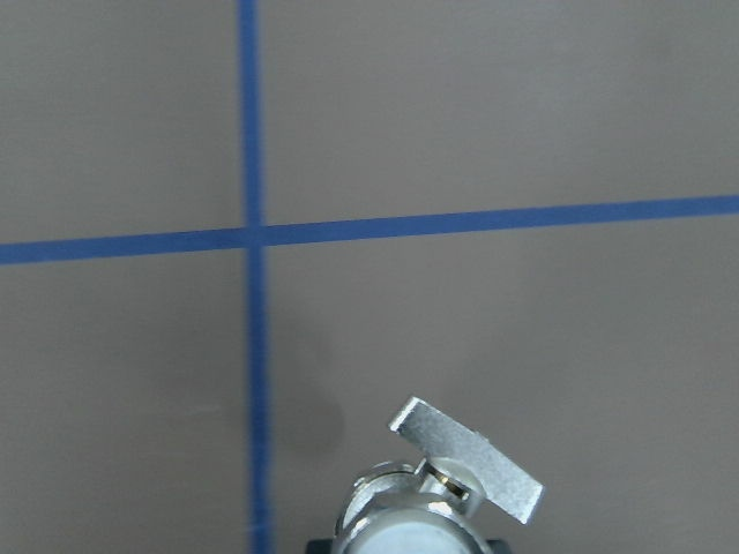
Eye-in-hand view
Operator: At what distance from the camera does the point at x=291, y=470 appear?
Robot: 0.266 m
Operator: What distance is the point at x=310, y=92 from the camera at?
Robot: 0.280 m
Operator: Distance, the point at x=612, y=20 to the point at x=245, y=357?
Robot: 0.267 m
